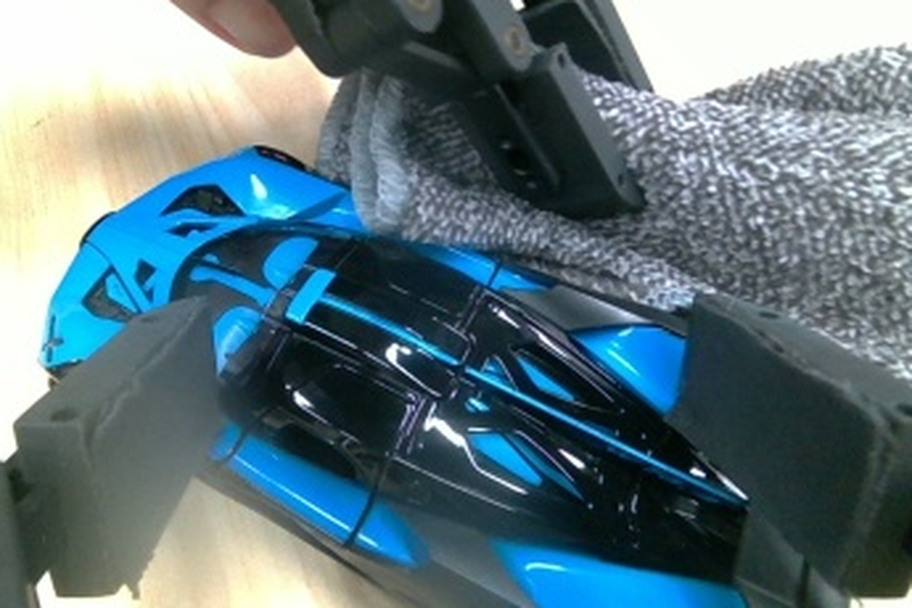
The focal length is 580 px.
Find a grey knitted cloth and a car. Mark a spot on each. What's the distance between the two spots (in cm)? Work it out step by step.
Grey knitted cloth: at (794, 167), depth ≈ 10.4 cm
Car: at (445, 400), depth ≈ 9.1 cm
Gap in the image plane ≈ 7.6 cm
Depth gap = 10.4 - 9.1 = 1.3 cm
Total distance = √(gap in the image plane² + depth gap²) = √(7.6² + 1.3²) = 7.7 cm
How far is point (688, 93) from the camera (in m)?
0.172
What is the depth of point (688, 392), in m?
0.079
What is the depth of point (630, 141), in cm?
11.0
